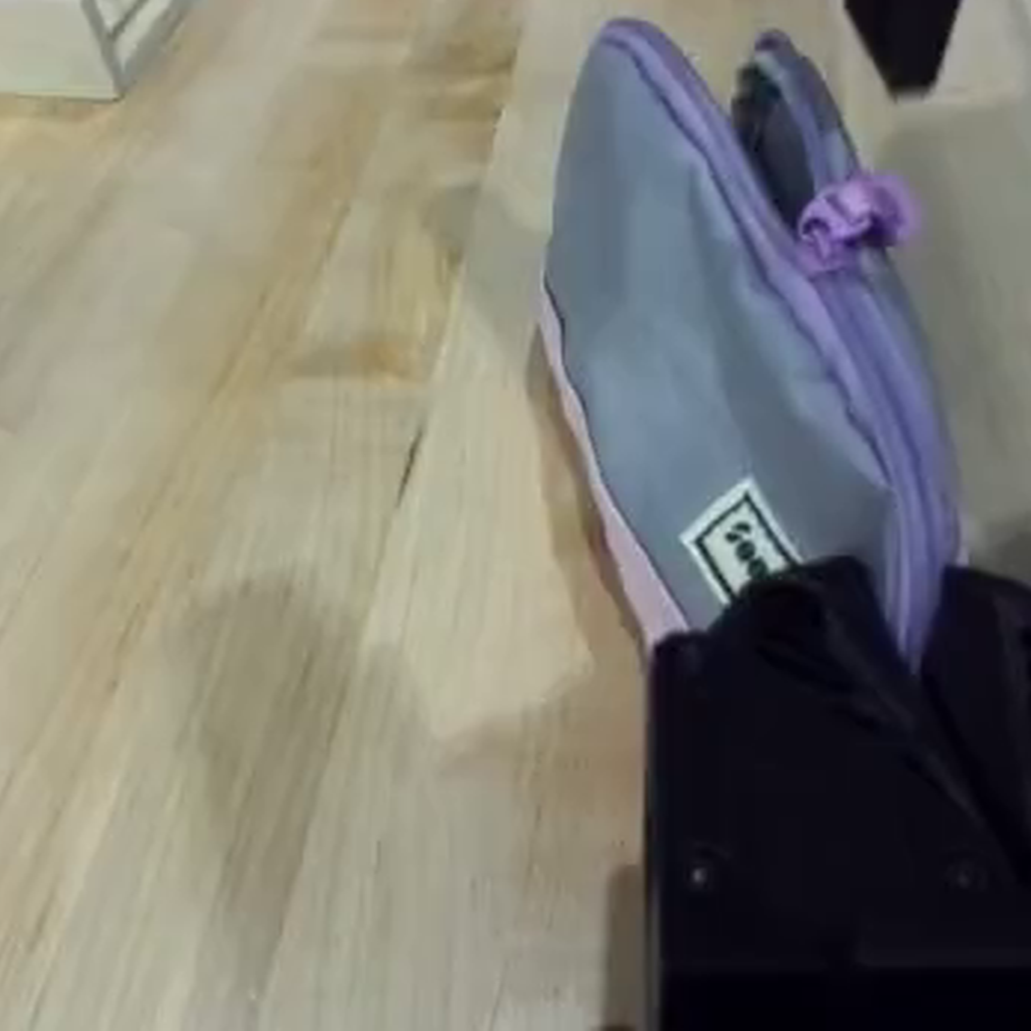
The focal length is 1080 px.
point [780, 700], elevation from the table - 14.1 cm
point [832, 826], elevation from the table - 14.9 cm
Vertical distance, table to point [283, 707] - 0.0 cm
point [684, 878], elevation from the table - 15.1 cm
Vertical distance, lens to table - 23.6 cm
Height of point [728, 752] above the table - 14.4 cm
